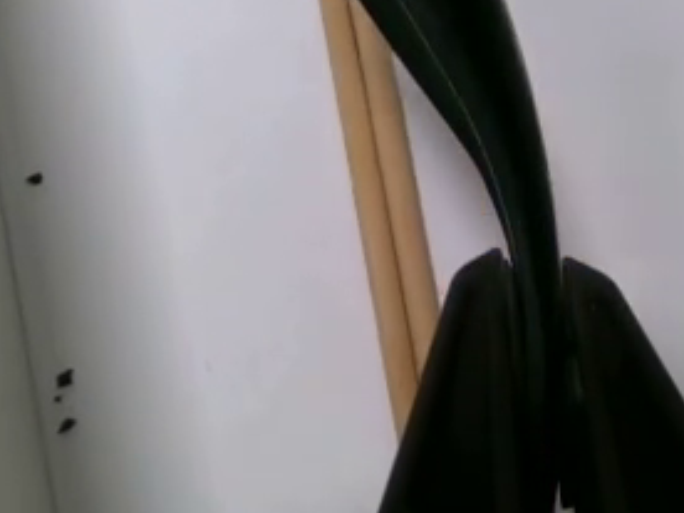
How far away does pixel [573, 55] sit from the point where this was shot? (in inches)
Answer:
~7.0 in
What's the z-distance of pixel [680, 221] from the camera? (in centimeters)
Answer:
~16.8 cm
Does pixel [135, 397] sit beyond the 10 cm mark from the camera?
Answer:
yes
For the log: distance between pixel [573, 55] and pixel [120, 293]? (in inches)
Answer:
~4.5 in
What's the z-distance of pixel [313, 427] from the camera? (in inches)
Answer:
~6.9 in
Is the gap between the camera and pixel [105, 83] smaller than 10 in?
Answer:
yes
